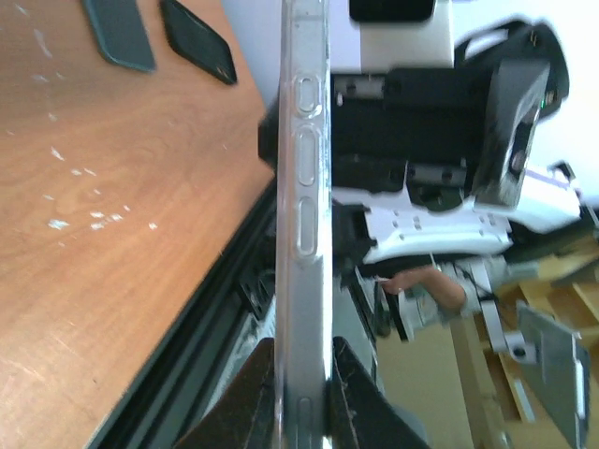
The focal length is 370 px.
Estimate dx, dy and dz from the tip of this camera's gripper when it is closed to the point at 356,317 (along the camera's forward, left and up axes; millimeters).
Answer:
(814, -147, -194)

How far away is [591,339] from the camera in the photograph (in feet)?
10.715

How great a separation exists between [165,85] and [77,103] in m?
0.138

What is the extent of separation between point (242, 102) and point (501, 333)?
709 mm

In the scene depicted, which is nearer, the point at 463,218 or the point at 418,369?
the point at 463,218

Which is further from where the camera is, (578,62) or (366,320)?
(366,320)

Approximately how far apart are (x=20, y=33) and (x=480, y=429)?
3.884 m

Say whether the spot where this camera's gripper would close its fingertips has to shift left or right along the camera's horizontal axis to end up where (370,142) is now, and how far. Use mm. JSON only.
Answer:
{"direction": "right", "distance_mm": 40}

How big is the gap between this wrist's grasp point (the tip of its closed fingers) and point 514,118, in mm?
117

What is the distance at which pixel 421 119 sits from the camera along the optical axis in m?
0.195

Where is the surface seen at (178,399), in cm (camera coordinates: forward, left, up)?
(31.5, 10.2, -15.1)

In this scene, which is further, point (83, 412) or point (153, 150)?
point (153, 150)

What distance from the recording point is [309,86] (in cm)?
7.8

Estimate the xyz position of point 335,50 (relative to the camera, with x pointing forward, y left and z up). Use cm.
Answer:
(66.6, -7.1, 32.1)

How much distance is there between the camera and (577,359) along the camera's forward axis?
0.568 meters

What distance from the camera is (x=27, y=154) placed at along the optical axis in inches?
9.69

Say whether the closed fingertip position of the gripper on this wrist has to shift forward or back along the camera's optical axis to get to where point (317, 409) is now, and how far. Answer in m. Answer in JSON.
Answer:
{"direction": "back", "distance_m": 0.027}

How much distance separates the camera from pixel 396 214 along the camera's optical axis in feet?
1.540

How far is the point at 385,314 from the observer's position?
146.4 centimetres

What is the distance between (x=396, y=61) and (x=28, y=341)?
10.55 inches

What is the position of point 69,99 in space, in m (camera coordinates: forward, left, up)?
(0.289, 0.181, 0.101)

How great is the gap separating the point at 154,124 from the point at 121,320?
20.4 cm

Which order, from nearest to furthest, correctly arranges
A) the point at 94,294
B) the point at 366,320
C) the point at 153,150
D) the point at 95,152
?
the point at 94,294 → the point at 95,152 → the point at 153,150 → the point at 366,320

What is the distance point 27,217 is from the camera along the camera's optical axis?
236mm

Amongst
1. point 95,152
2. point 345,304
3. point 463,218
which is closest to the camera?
point 95,152

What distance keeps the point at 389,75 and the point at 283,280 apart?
149mm

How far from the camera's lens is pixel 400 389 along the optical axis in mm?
3299
